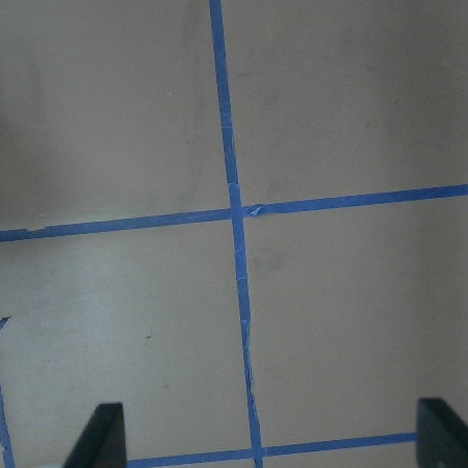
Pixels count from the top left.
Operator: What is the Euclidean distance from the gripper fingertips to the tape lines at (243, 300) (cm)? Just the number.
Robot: 28.4
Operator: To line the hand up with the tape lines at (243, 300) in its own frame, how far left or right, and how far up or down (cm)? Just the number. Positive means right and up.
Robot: (-0.4, -2.9)
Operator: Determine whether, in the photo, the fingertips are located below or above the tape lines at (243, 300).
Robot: below
